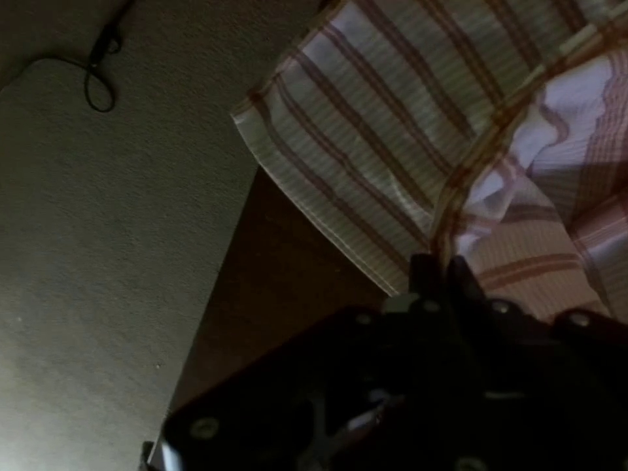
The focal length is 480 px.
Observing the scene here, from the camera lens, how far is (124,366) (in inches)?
78.56

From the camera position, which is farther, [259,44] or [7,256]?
[7,256]

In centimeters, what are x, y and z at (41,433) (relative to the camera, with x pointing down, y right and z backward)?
(99.7, -136.4, -251.7)

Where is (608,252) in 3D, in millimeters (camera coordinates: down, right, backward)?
(10, 178, -279)

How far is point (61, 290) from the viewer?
1.87m

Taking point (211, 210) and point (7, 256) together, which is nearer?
point (211, 210)

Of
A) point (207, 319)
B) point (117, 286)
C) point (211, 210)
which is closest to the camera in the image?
point (207, 319)

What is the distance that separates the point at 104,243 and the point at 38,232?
26.7 centimetres

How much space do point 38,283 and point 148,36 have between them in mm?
1137

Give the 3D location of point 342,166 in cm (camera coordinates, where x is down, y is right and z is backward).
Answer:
(-5.1, 2.2, -35.6)

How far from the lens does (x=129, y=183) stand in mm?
1490

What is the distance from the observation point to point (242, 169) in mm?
1332

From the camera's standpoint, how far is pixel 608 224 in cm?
26.8

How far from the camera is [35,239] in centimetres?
176.3

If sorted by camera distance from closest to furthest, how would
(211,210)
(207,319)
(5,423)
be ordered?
1. (207,319)
2. (211,210)
3. (5,423)

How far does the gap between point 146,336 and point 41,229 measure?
0.52 m

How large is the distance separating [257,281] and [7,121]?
143.4 cm

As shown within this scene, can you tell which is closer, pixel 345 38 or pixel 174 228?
pixel 345 38

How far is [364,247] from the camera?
0.38 metres

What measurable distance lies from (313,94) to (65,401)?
2418mm

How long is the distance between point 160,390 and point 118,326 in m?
0.34

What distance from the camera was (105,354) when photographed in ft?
6.54

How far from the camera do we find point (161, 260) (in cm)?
161.8
